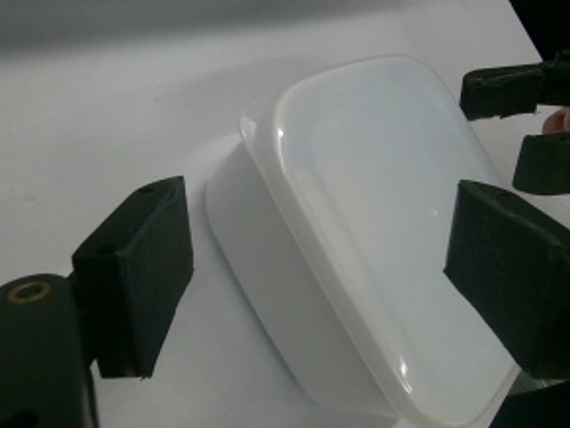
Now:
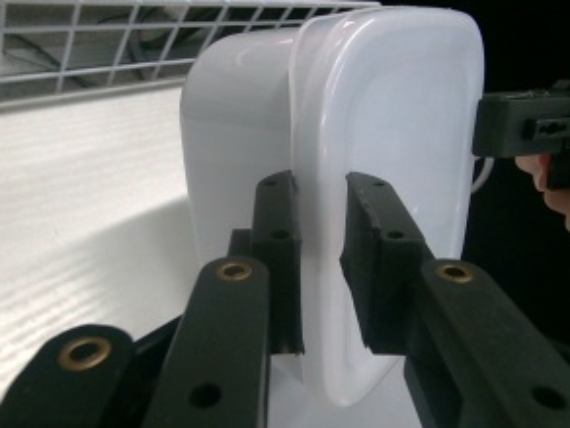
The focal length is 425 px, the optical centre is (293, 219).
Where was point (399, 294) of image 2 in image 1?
on the gripper
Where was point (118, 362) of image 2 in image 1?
on the gripper
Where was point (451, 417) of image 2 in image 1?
on the gripper
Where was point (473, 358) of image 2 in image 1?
on the gripper
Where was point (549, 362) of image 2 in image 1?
on the gripper
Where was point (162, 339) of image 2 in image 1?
on the gripper
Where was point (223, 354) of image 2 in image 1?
on the gripper
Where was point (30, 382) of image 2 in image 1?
on the gripper
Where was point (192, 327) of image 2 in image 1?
on the gripper
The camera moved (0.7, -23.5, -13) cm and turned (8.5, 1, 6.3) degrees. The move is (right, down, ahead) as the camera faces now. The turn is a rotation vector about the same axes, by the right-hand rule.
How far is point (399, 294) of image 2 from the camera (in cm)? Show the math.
Same point in image 1: it moves with the camera, so can't triangulate
Estimated depth ≈ 8.3 cm
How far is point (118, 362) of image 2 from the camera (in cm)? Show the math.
Same point in image 1: it moves with the camera, so can't triangulate
Estimated depth ≈ 5.7 cm
